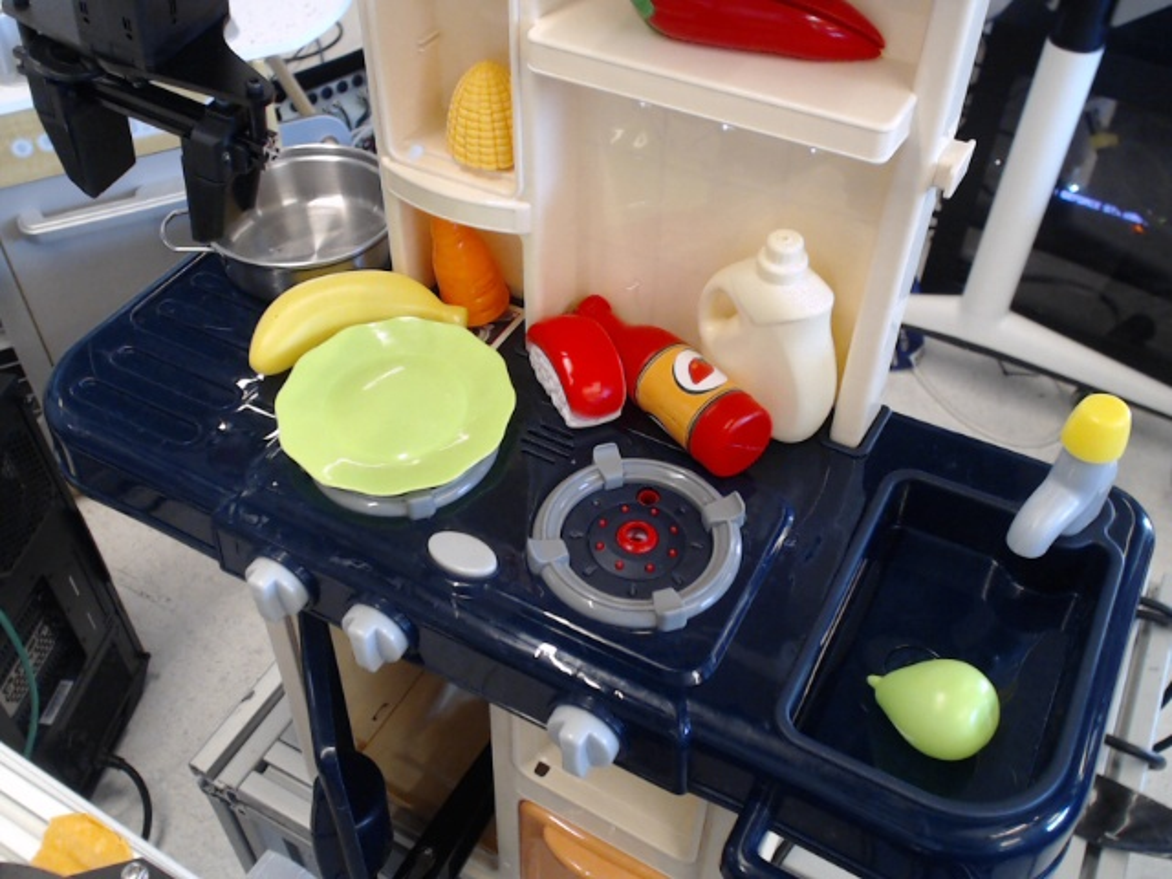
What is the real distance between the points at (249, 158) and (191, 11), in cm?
5.0
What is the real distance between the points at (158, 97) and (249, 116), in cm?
4.0
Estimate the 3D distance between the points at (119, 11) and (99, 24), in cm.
1.2
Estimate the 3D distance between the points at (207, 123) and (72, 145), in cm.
6.3
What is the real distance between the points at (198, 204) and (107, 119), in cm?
5.6
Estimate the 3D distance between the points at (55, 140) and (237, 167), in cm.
7.1
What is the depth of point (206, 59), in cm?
37.2
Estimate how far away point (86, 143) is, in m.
0.407
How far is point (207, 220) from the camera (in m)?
0.400
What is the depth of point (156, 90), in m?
0.387
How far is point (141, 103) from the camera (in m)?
0.383
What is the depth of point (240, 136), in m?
0.378
